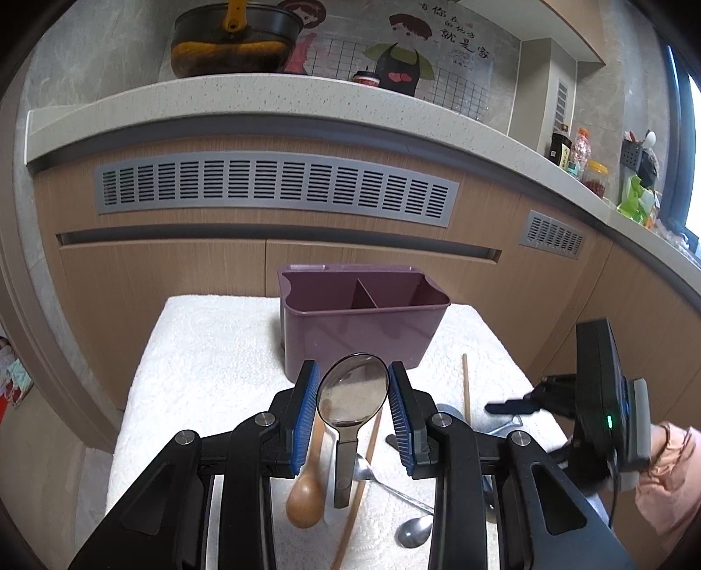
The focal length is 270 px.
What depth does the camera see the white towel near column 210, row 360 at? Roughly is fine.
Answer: 11 inches, roughly.
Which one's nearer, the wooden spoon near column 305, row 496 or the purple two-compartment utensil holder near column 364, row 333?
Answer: Looks like the wooden spoon.
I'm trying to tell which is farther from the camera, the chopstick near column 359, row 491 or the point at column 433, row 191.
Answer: The point at column 433, row 191 is the more distant one.
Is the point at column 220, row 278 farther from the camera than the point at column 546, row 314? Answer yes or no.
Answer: no
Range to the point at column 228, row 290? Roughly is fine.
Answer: Roughly 16 inches from the viewpoint.
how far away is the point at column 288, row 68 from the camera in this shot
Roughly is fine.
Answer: Somewhere near 24 inches.
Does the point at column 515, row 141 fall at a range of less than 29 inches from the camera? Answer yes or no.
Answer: yes
